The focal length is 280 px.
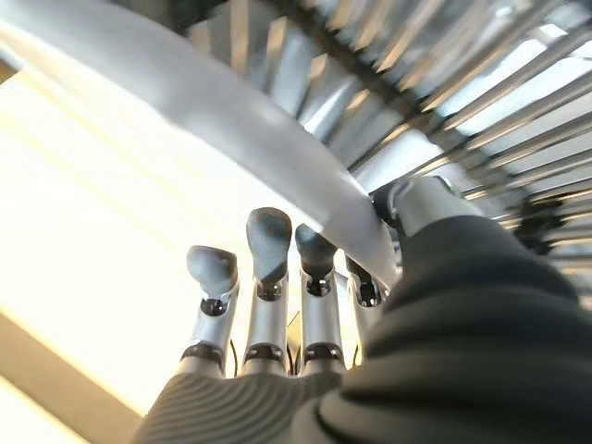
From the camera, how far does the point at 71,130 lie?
0.377 m

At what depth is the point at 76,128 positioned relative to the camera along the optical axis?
37.8 cm

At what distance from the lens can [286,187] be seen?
0.078m

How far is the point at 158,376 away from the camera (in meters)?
0.363

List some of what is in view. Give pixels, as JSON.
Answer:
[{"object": "dish rack", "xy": [481, 103]}, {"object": "white plate", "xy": [231, 119]}]
